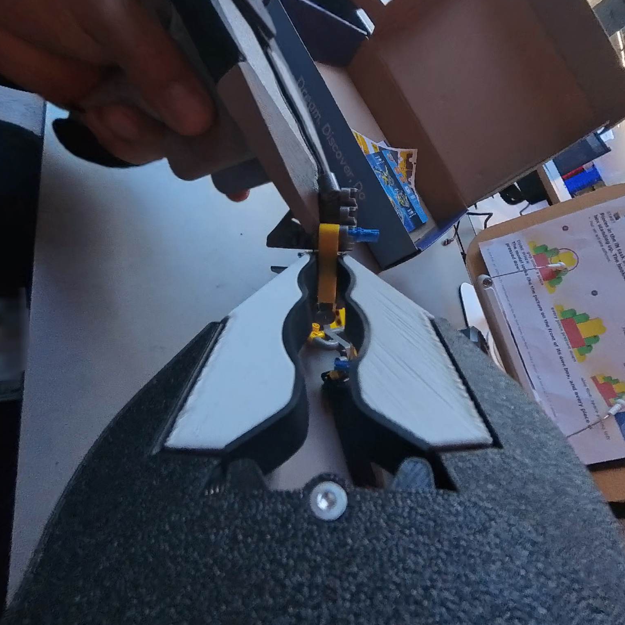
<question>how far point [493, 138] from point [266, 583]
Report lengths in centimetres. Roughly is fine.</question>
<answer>~60 centimetres</answer>
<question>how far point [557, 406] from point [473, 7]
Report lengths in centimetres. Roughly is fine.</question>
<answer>~58 centimetres</answer>
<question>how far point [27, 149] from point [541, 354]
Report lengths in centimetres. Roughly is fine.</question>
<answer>~56 centimetres</answer>
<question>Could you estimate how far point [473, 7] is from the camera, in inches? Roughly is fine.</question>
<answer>~18 inches</answer>
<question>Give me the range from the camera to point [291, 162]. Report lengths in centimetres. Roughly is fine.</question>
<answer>~12 centimetres</answer>
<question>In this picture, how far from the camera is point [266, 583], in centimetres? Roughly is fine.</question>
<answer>~5 centimetres</answer>
